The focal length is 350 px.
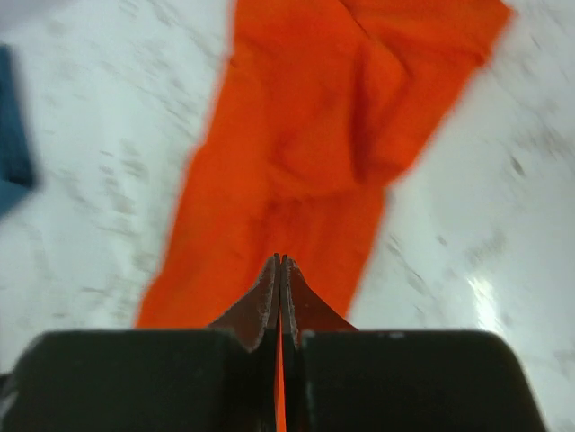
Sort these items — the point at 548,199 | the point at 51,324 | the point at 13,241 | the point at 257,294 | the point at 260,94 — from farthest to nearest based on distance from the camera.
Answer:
the point at 13,241, the point at 51,324, the point at 260,94, the point at 548,199, the point at 257,294

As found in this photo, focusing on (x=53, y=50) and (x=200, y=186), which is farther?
(x=53, y=50)

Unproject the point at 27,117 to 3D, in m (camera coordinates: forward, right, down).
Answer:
(0.493, -0.367, -0.141)

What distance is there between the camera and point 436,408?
2.9 centimetres

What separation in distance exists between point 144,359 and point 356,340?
20 mm

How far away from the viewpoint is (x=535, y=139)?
0.887 feet

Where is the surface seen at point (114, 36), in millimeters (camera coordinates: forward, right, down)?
(440, -217, -228)

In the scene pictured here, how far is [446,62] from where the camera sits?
291 millimetres

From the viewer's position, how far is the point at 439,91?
29.3 cm

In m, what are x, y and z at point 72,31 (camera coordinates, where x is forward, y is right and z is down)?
(0.468, -0.288, -0.250)

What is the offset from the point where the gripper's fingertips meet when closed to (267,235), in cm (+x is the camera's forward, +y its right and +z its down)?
(18.2, -1.6, -0.3)

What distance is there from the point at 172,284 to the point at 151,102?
0.704ft

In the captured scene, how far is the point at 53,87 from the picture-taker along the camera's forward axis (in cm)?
47.6

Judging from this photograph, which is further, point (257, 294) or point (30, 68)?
point (30, 68)

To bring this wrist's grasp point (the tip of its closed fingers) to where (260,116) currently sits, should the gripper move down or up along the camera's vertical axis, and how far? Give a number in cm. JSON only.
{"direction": "up", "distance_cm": 11.3}

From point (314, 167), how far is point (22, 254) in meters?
0.44

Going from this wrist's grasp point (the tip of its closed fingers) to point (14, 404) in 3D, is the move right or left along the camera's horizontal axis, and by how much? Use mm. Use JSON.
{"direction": "left", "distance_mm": 21}

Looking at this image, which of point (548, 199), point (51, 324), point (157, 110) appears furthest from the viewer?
point (51, 324)

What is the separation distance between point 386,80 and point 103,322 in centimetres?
41.3

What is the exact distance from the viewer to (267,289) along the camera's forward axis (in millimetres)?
106

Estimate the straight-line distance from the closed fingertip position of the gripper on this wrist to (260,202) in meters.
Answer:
0.18

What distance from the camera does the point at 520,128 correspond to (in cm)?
27.5

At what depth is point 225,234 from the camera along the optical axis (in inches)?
13.33

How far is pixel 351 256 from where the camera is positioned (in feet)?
1.02

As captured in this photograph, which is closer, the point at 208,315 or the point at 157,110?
the point at 208,315

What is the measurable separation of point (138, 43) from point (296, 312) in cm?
44.8

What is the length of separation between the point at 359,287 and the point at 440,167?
124 mm
